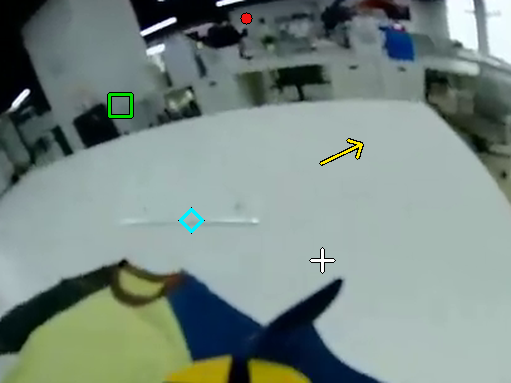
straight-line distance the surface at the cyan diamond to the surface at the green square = 264 cm
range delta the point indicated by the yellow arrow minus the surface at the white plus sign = 23 cm
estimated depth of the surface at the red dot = 540 cm
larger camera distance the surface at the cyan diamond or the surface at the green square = The surface at the green square
